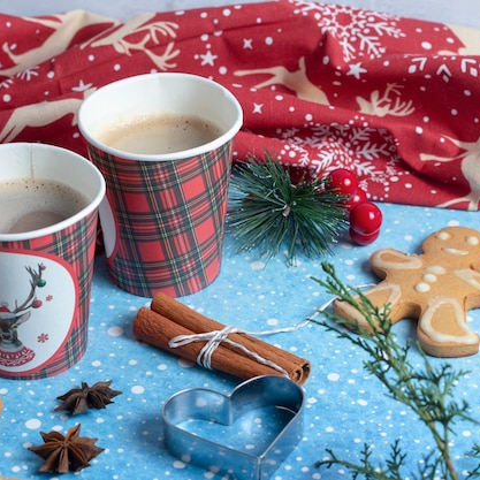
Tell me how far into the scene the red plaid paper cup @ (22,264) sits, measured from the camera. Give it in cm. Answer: 65.4
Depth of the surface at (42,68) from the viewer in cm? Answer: 80.7
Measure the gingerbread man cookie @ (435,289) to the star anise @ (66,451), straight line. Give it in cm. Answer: 19.0
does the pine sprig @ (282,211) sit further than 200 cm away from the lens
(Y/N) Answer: N
